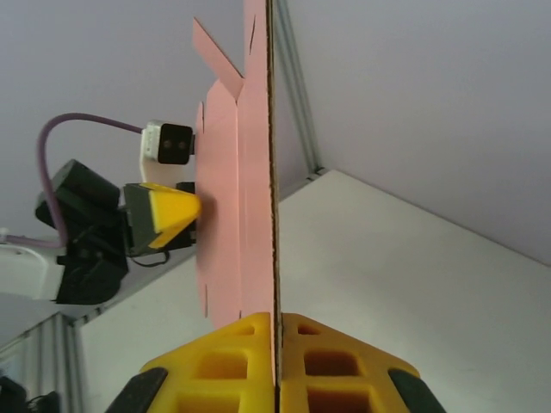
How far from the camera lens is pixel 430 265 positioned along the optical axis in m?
0.578

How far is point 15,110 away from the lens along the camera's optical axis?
57.9 cm

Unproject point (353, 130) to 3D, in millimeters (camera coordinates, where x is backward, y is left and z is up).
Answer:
(-747, -169, 169)

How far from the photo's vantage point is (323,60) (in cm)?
70.1

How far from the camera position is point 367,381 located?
0.197ft

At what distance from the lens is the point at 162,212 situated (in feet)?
0.812

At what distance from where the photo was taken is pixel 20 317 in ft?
2.379

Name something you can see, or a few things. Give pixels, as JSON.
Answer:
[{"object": "card", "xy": [232, 172]}]

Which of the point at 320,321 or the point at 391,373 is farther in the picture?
the point at 320,321

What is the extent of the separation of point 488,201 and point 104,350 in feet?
2.425

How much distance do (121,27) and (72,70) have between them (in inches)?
4.63

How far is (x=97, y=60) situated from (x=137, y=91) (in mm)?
83

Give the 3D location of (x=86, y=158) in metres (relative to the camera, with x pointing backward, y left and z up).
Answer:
(-0.666, 0.380, 0.095)

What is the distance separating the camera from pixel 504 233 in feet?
1.833

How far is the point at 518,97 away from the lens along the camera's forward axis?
1.386 ft

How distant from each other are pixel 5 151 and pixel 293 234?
1.848 ft

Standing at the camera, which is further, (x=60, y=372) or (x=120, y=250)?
(x=60, y=372)

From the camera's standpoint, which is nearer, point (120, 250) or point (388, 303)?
point (120, 250)
